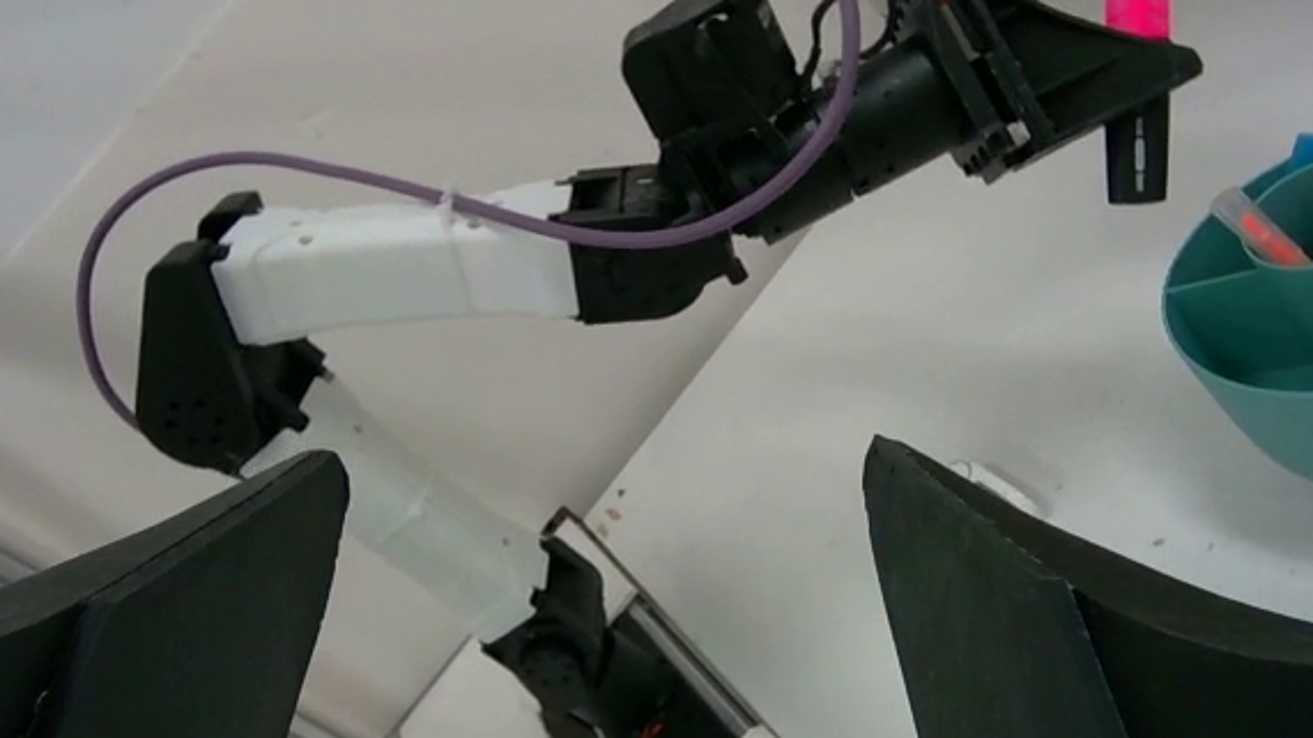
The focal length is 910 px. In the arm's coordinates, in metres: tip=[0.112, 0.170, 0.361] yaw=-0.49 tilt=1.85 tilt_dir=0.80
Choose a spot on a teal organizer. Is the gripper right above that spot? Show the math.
Teal organizer: at (1270, 336)
Spot straight below the gripper: below the image
Offset right in the image ≈ 0.142 m
Offset up in the image ≈ 0.244 m
Image right, in the arm's axes = (cos(yaw), sin(yaw)) = (cos(-0.49), sin(-0.49)) = (0.882, -0.471)
Image up, in the arm's axes = (-sin(yaw), cos(yaw)) = (0.471, 0.882)
Move = offset right * image right + offset up * image up = 0.142 * (0.882, -0.471) + 0.244 * (0.471, 0.882) = (0.240, 0.148) m
Goal = tip + move = (0.112, 0.170) + (0.240, 0.148) = (0.352, 0.318) m
Length of the move = sqrt(0.240^2 + 0.148^2) = 0.282 m
Lined up (within 0.02 m)? 0.282 >= 0.02, so no
